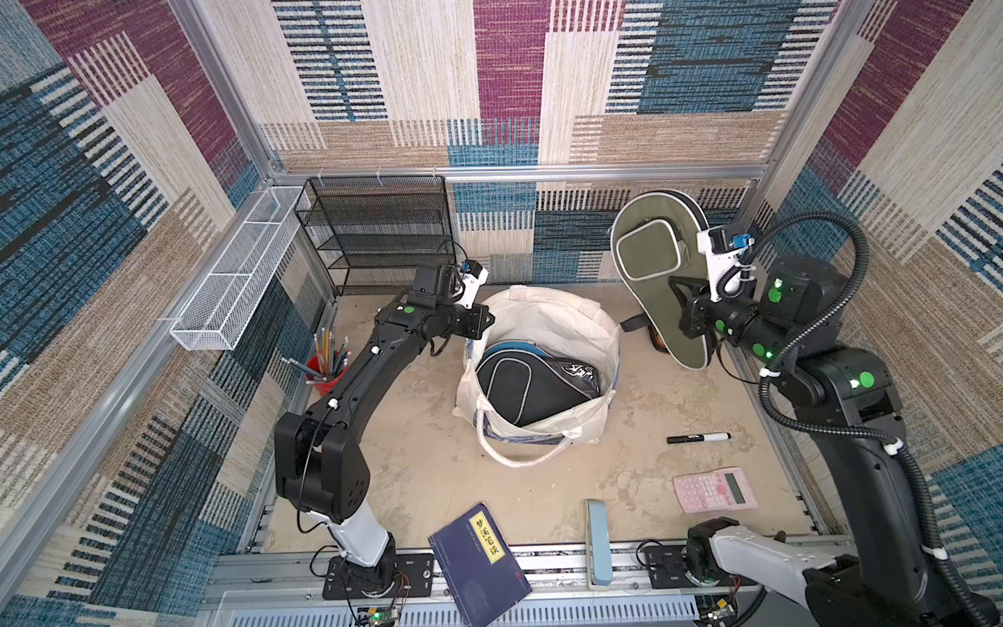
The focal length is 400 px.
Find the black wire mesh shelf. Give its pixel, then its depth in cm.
(394, 229), 111.7 cm
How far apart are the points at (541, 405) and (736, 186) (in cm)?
75.9
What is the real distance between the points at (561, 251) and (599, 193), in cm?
20.5
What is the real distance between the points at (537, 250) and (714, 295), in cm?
71.6
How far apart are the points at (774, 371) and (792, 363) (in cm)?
1.8
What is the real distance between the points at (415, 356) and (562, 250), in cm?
70.4
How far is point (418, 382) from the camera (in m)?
1.022
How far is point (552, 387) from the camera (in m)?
0.874
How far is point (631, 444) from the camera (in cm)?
91.7
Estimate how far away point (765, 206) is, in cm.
100.6
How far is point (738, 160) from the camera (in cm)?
96.2
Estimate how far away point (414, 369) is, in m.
1.055
